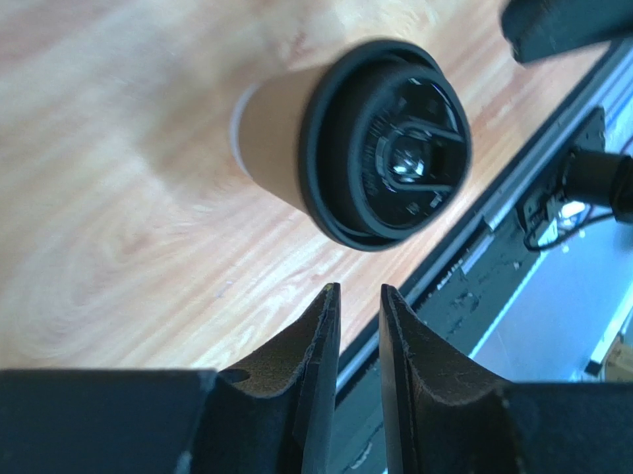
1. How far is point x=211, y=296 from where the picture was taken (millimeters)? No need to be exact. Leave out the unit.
255
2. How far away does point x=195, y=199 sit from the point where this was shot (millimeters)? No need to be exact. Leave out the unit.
234
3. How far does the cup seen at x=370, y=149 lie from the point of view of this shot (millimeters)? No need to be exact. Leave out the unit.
158
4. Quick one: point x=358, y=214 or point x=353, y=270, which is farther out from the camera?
point x=353, y=270
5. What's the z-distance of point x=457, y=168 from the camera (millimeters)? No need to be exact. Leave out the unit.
186
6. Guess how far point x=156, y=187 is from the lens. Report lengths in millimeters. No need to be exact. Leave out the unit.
221
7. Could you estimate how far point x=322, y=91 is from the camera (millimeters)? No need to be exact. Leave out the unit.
157
